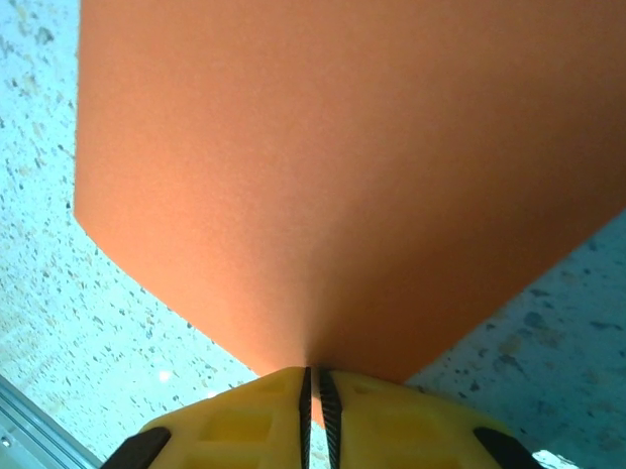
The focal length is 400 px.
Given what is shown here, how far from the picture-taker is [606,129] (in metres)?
0.05

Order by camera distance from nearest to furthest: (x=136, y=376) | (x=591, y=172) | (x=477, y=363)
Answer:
(x=591, y=172) → (x=477, y=363) → (x=136, y=376)

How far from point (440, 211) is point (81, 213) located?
0.345 ft

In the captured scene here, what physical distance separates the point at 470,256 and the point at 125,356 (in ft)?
0.43

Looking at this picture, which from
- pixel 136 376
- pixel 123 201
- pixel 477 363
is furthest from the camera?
pixel 136 376

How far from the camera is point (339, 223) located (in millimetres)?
70

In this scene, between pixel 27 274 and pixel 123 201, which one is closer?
pixel 123 201

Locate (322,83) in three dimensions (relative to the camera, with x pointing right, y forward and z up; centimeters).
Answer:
(0.1, 6.1, 2.3)

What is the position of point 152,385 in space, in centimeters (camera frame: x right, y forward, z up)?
(-5.8, 14.3, -5.5)

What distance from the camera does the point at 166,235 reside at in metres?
0.10

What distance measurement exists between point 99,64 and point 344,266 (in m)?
0.07

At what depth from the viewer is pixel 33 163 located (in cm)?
12.1

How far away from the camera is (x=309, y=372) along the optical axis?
0.09m

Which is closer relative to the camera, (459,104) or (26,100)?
(459,104)

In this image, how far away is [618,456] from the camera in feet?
0.20

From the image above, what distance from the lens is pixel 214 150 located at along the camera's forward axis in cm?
7.8

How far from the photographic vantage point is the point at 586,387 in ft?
0.20

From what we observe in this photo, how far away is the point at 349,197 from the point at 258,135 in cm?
2.0

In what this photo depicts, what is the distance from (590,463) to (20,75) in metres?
0.15

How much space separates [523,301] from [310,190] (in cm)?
3.9

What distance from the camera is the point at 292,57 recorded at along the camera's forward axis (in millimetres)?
62

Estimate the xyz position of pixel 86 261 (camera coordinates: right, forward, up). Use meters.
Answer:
(-0.075, 0.130, -0.009)

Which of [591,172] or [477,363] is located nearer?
[591,172]
